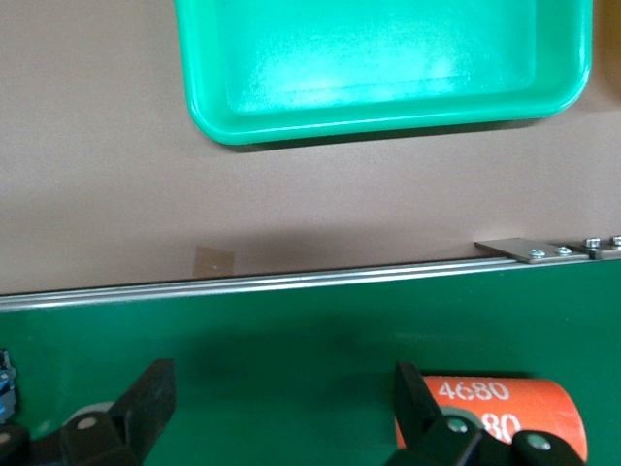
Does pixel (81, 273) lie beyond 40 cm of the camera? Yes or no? No.
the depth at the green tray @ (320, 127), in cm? 24 cm, roughly.
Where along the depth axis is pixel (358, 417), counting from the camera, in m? Maybe 0.21 m.
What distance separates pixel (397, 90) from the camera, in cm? Its depth is about 26 cm.
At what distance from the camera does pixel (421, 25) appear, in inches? Approximately 10 in.
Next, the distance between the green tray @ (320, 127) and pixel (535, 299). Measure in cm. The distance is about 16 cm.
